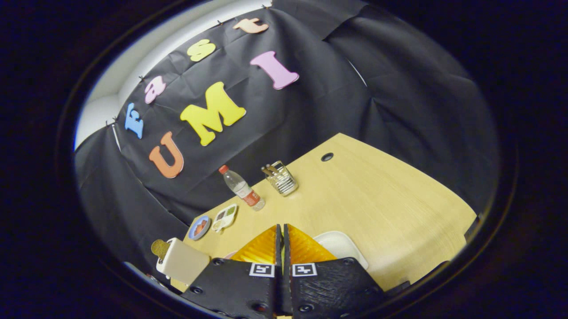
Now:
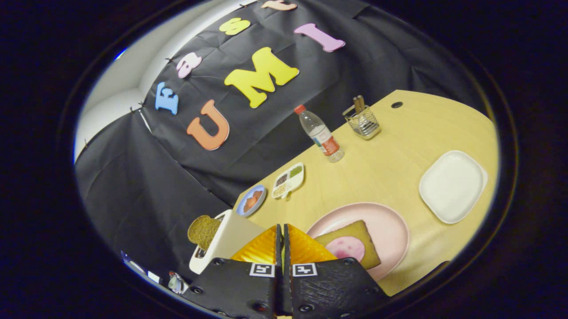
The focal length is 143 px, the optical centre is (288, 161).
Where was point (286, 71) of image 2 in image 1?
[234, 111]
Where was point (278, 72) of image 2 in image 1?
[226, 112]
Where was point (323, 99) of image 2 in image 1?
[265, 142]
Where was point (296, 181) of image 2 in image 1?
[228, 220]
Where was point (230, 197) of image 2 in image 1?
[188, 219]
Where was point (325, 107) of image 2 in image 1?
[266, 151]
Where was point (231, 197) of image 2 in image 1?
[188, 219]
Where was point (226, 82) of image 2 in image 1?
[181, 117]
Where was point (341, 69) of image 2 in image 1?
[287, 109]
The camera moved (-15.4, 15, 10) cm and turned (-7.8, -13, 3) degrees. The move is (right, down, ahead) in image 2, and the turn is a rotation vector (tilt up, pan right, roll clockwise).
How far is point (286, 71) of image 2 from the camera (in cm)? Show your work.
In image 1: (234, 111)
Lens distortion: too large to triangulate
Depth ≈ 63.5 cm
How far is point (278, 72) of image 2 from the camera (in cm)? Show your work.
In image 1: (226, 112)
Lens distortion: too large to triangulate
Depth ≈ 64.3 cm
